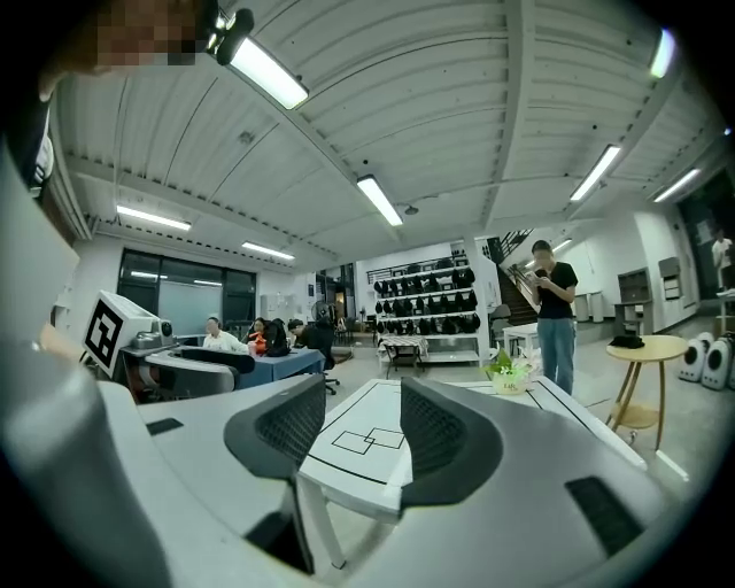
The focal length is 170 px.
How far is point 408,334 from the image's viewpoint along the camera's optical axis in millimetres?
3381

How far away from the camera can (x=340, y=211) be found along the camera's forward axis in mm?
2844

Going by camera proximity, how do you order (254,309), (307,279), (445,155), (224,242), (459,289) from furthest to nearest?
(307,279) → (254,309) → (224,242) → (459,289) → (445,155)

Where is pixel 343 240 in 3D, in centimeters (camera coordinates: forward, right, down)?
(401.7, -50.2, -123.5)

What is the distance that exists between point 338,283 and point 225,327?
343.1 centimetres

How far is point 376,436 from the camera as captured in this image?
395 mm

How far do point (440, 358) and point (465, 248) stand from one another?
93.00 inches

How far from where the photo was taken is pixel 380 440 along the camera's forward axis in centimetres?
37.8

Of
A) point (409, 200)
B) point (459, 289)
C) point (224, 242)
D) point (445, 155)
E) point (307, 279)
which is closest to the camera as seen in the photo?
point (445, 155)

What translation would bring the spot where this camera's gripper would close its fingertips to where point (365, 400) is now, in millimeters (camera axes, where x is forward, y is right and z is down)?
(516, 10, 373)

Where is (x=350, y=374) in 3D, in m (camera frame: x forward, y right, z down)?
(3.153, -0.274, 1.591)

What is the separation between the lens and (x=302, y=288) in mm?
5306

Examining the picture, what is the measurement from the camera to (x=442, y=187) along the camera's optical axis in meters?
2.286

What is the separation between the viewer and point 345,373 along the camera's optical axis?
3248 millimetres

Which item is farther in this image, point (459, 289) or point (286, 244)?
point (286, 244)

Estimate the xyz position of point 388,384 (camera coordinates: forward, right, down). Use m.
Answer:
(0.771, 0.113, 0.440)

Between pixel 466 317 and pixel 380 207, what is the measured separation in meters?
2.440

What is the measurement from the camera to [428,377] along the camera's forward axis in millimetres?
2652

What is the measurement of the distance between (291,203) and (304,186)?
473 mm

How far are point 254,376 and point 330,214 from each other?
267.4cm

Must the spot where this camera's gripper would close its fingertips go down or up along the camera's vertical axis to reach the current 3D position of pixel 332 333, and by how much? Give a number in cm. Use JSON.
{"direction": "down", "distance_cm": 59.4}

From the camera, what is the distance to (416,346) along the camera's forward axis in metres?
2.517

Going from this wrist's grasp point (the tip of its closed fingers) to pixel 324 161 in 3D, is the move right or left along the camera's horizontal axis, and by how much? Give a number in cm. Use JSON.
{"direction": "left", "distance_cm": 40.4}

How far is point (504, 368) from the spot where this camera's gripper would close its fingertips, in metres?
0.654

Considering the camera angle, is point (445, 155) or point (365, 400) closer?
point (365, 400)

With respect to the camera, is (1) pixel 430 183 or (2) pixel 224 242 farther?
(2) pixel 224 242

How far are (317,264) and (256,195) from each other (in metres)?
2.798
